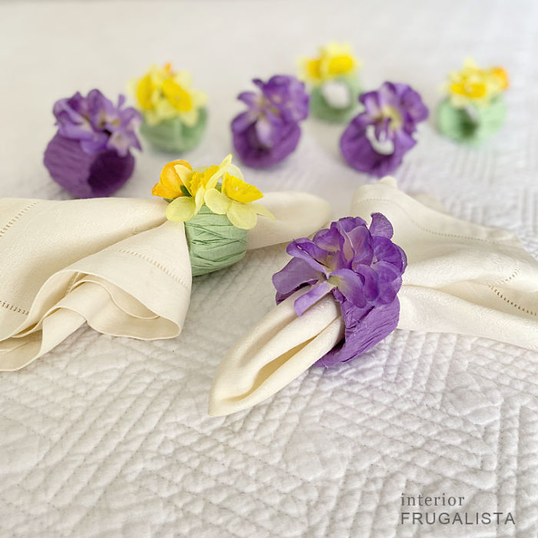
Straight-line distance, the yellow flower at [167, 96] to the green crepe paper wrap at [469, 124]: twenty-three centimetres.
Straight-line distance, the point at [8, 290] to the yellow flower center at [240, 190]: thirteen centimetres.
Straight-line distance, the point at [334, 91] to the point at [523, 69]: eighteen centimetres.
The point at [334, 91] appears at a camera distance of seventy-two centimetres.
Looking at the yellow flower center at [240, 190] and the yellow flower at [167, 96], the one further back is the yellow flower.
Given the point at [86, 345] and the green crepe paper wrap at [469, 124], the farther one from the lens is the green crepe paper wrap at [469, 124].
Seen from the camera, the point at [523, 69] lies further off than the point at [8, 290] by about thirty-two centimetres.
